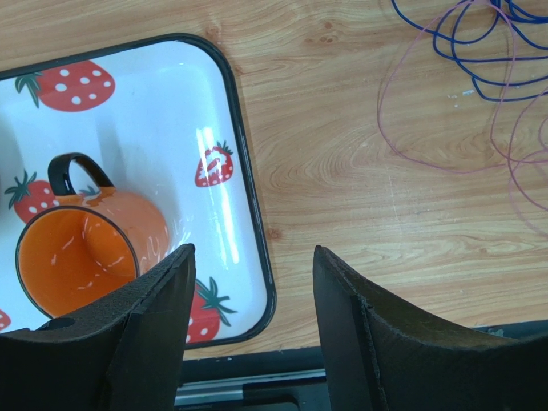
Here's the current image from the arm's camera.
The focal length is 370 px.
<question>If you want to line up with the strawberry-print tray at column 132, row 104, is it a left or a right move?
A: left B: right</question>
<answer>A</answer>
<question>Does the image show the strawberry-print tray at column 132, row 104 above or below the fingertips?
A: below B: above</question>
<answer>B</answer>
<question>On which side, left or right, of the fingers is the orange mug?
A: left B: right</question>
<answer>A</answer>
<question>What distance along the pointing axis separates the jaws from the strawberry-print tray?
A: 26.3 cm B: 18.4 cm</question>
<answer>B</answer>
